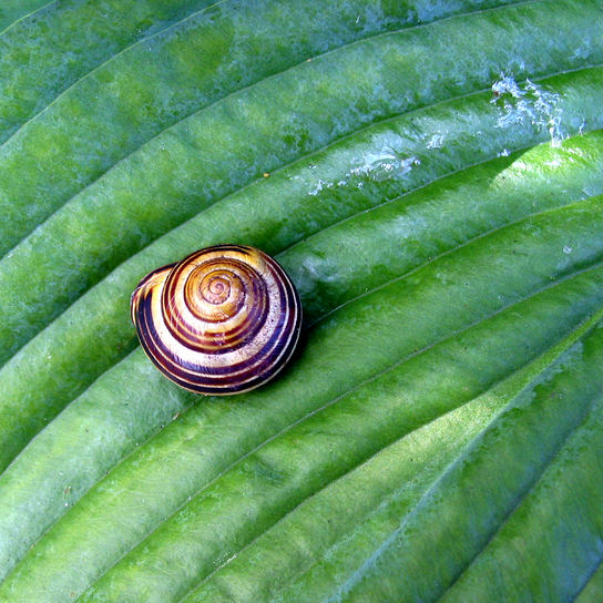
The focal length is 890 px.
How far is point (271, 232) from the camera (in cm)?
12.7
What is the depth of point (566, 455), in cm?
10.7
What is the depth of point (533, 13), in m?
0.13
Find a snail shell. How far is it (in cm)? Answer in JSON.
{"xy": [217, 318], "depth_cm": 11.7}
